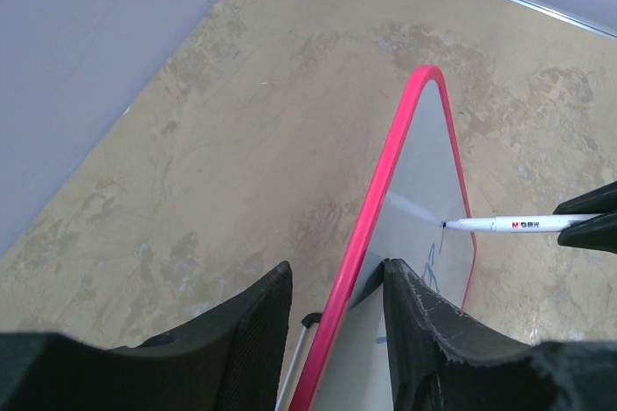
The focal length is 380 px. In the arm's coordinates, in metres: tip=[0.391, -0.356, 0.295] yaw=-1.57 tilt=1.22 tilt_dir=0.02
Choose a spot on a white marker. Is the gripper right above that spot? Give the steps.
White marker: pixel (502, 223)
Where the gripper would land: (343, 266)
Gap right in the image ≈ 0.087 m
Gap up in the image ≈ 0.038 m
Image right, in the arm's axes = (cos(yaw), sin(yaw)) = (cos(-1.57), sin(-1.57)) = (0.001, -1.000)
Image up, in the arm's axes = (-sin(yaw), cos(yaw)) = (1.000, 0.001)
Move = gap right · image right + gap up · image up = 0.087 · (0.001, -1.000) + 0.038 · (1.000, 0.001) = (0.038, -0.087) m
New position = tip + move = (0.391, -0.356) + (0.038, -0.087) = (0.429, -0.443) m
Length of the move = √(0.038² + (-0.087)²) = 0.095 m
Lined up (within 0.02 m)? 0.095 ≥ 0.02, so no
